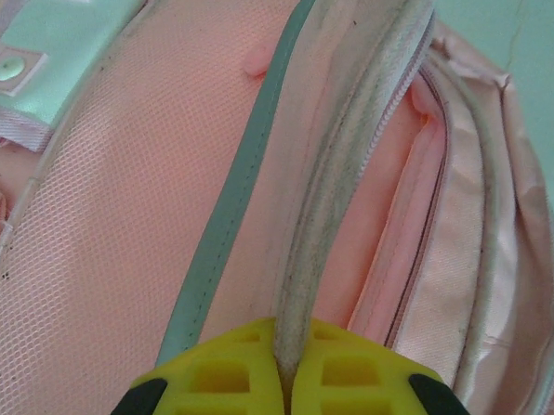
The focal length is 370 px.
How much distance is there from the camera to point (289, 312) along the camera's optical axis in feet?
0.245

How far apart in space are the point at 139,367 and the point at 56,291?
0.127ft

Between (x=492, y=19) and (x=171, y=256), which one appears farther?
(x=492, y=19)

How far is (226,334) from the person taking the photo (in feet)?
0.269

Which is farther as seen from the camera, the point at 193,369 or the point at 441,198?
the point at 441,198

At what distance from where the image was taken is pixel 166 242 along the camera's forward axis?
13.4 centimetres

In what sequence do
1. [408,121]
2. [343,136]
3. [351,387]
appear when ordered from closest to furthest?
[351,387] → [343,136] → [408,121]

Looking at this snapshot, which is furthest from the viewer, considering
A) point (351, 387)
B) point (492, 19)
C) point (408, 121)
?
point (492, 19)

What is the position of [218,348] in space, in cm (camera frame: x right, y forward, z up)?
(-1.2, 7.5, -2.9)

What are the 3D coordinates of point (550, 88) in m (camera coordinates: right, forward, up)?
(0.213, 0.277, 0.093)

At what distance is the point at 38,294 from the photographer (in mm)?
124

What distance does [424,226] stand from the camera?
0.141m

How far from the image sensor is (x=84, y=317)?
125 mm

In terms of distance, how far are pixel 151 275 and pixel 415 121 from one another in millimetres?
123

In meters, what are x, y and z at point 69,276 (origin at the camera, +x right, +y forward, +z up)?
(-0.072, 0.127, -0.024)

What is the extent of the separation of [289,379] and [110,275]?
8.5cm

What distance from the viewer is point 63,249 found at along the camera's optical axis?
0.419ft

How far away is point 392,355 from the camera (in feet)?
0.232

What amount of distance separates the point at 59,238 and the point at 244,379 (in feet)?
0.307

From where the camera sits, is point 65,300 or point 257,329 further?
point 65,300

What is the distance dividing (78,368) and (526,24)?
38.2 centimetres

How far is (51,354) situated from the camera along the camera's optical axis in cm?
12.1
